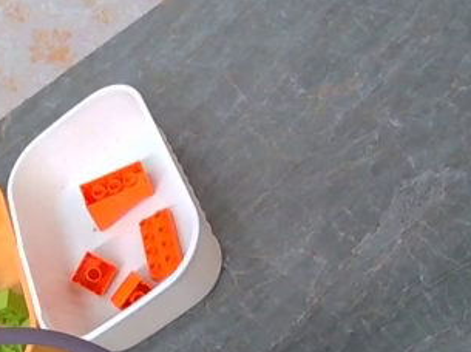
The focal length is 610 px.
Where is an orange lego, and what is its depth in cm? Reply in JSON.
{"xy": [122, 189], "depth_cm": 56.9}
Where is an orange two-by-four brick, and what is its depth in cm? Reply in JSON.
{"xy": [94, 274], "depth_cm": 55.5}
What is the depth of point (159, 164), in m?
0.588
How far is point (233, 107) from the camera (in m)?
0.582
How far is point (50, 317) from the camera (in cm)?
50.4
